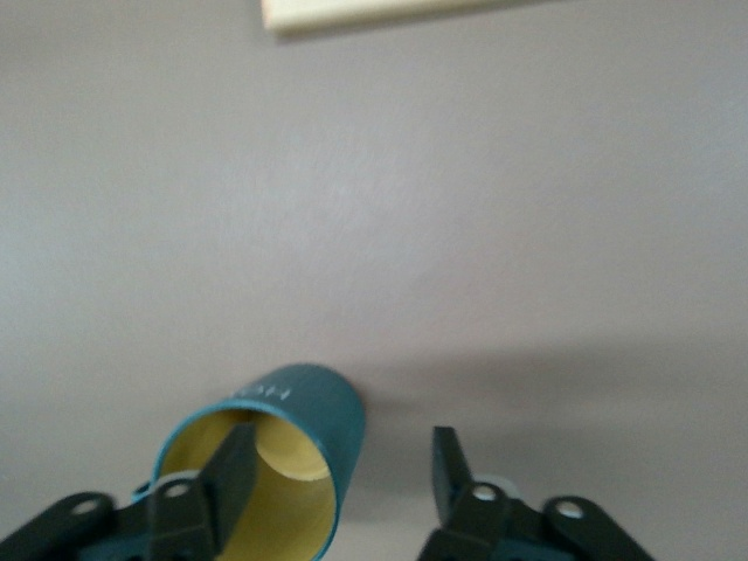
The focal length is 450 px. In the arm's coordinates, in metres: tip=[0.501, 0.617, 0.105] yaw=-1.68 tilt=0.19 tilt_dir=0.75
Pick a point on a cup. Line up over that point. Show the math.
Cup: at (306, 410)
Where the gripper would land: (385, 381)
Offset right in the picture ≈ -0.027 m
Offset up in the picture ≈ 0.001 m
Picture right, in the arm's axes = (cos(yaw), sin(yaw)) = (cos(-1.68), sin(-1.68)) = (-0.109, -0.994)
Picture up, in the arm's axes = (-sin(yaw), cos(yaw)) = (0.994, -0.109)
Move = offset right * picture right + offset up * picture up = -0.027 * (-0.109, -0.994) + 0.001 * (0.994, -0.109) = (0.004, 0.027) m
New position = tip + move = (0.501, 0.617) + (0.004, 0.027) = (0.505, 0.644) m
Length of the move = sqrt(0.004^2 + 0.027^2) = 0.027 m
Already lined up (within 0.02 m)? 0.027 >= 0.02, so no
